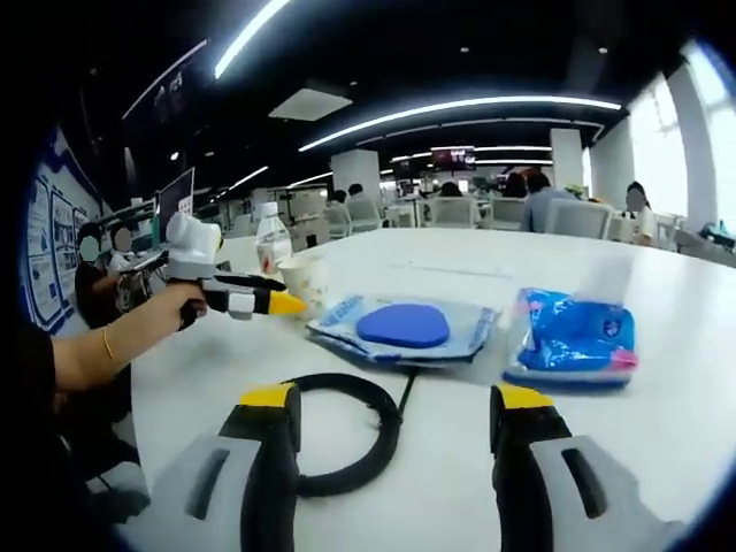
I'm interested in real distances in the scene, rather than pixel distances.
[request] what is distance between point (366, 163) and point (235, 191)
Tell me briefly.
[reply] roughly 338 cm
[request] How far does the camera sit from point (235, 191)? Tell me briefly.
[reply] Roughly 488 cm from the viewpoint.
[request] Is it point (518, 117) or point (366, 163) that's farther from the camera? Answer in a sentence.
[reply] Point (366, 163) lies farther out.
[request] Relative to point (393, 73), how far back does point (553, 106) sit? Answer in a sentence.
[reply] The gap is 50 cm.
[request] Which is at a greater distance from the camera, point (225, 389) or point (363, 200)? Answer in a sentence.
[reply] My answer is point (363, 200).
